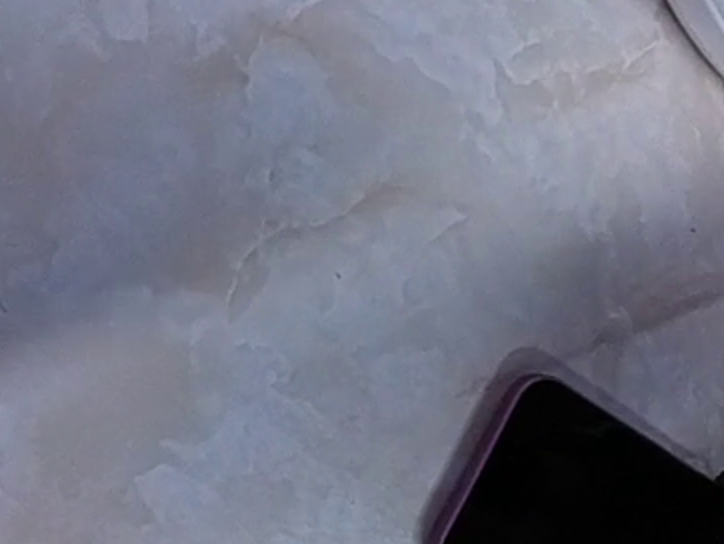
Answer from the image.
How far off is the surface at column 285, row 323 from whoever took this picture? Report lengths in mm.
192 millimetres
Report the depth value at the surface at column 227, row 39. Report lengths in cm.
19.1 centimetres
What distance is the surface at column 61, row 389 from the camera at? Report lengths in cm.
17.2 centimetres
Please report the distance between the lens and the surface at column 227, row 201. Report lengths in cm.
18.9 centimetres
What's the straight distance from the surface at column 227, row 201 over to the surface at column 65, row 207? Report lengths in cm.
4.4 centimetres
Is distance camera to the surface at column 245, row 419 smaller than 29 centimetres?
yes
